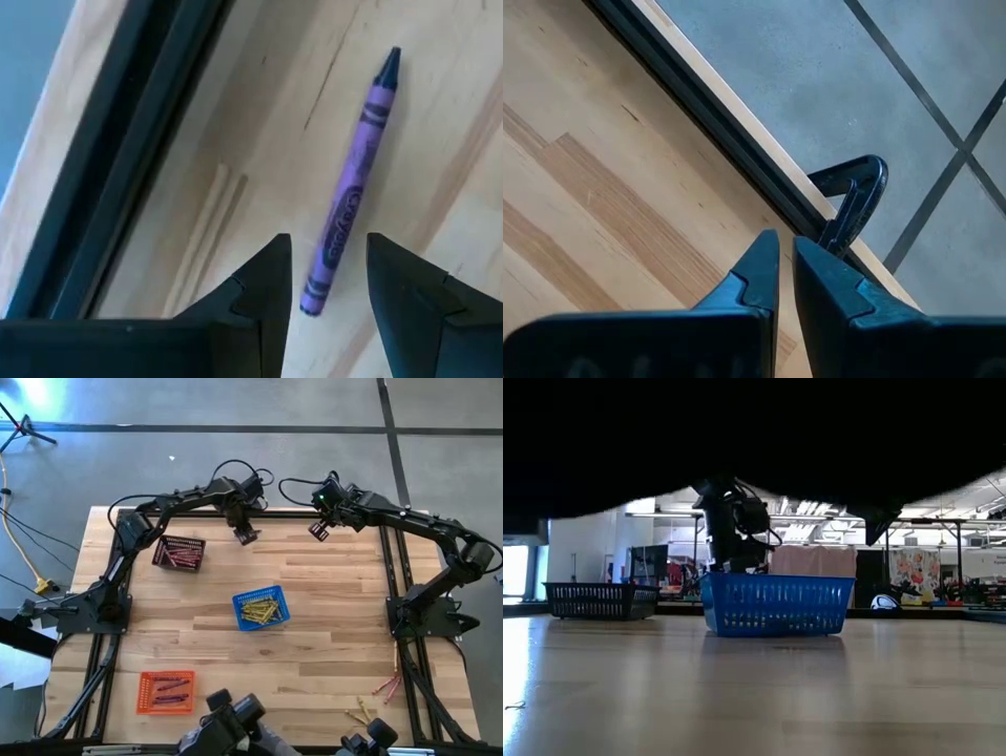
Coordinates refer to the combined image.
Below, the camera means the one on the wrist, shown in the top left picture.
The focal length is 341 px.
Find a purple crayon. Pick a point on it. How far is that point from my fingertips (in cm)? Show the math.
Where the fingertips would meet: pixel (332, 251), depth ~ 11.0 cm
Purple crayon: pixel (346, 200), depth ~ 11.3 cm
Ahead = object depth - fingertip depth = 11.3 - 11.0 = 0.3 cm
Right of the fingertips ~ 0.5 cm
Down from the fingertips ~ -1.6 cm
Straight-line distance = sqrt(ahead**2 + right**2 + down**2) = sqrt(0.3**2 + 0.5**2 + (-1.6)**2) = 1.7 cm
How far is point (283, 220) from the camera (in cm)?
11.6
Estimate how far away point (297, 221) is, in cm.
11.6
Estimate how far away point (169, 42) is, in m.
0.096
